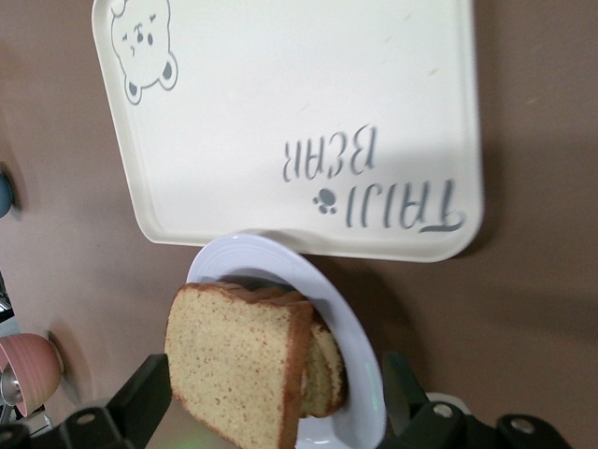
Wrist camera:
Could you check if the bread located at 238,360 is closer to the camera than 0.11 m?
No.
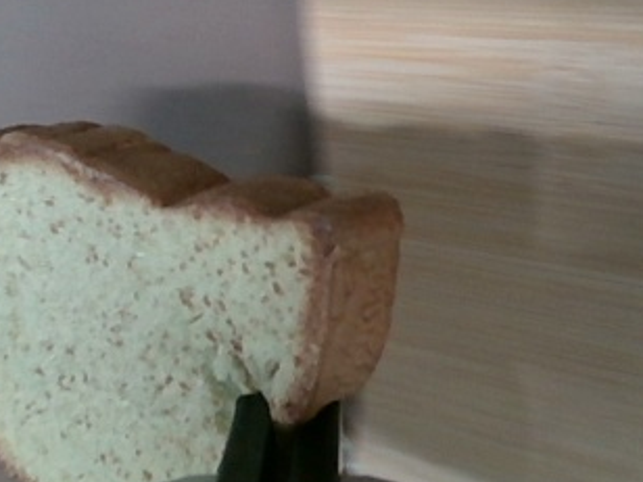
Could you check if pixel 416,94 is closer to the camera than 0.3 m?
Yes.
